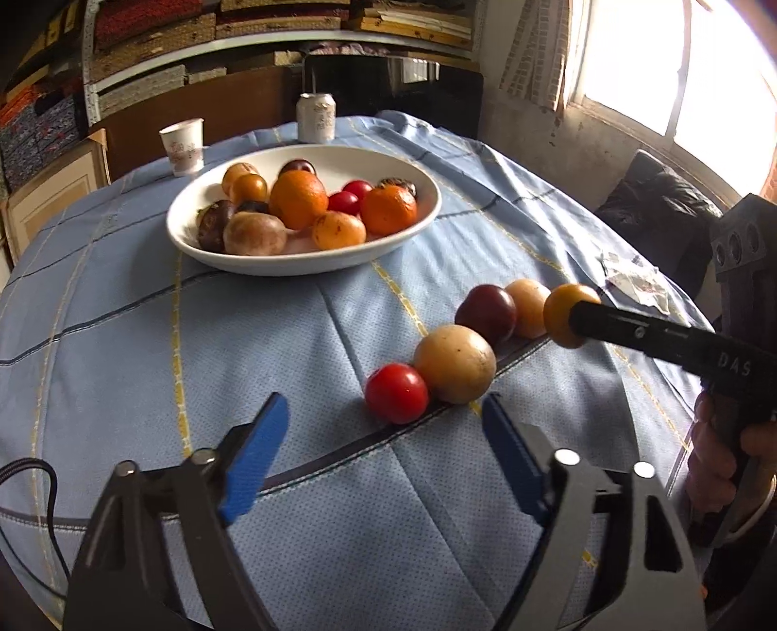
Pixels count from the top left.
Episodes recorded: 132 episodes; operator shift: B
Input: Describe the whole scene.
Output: A table covered in blue cloth holds a white bowl of round fruits, with more fruits lying loose nearby. A paper cup and a can stand behind the bowl, and a hand at the right holds a black tool against an orange fruit. Shelves of stacked items and a bright window are in the background.
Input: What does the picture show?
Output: A gripper is over a table with a blue cloth, where round fruits lie loose and in a white bowl.
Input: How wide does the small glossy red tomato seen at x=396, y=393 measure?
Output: 2.9 centimetres
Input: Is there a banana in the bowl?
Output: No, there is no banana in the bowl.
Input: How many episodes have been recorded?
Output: 132 episodes have been recorded.
